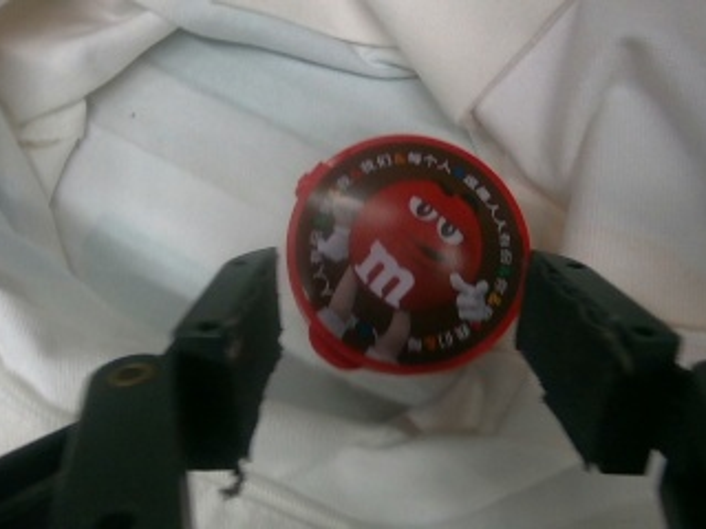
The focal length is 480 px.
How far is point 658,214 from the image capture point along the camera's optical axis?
0.129 metres

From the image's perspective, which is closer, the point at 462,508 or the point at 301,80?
the point at 462,508

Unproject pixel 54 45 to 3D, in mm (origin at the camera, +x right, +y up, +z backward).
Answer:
(-116, 85, -184)

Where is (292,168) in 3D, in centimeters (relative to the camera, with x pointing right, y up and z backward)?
(-2.6, 4.1, -20.5)

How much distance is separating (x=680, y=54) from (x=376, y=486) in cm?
15.2

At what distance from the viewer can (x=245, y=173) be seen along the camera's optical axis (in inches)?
8.03

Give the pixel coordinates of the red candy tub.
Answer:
[404, 254]

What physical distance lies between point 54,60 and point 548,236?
200 mm

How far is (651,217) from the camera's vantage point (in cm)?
13.0

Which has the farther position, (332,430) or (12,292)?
(332,430)

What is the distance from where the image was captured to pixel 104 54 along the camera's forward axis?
0.190m

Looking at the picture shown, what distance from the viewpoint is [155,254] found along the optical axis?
19.4cm

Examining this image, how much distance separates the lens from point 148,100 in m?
0.208

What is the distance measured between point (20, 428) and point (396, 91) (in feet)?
0.602

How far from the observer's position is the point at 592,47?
0.140 meters

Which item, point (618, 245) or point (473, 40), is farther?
point (473, 40)

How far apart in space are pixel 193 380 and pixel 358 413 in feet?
0.388

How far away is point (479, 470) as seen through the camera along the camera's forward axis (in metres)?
0.146
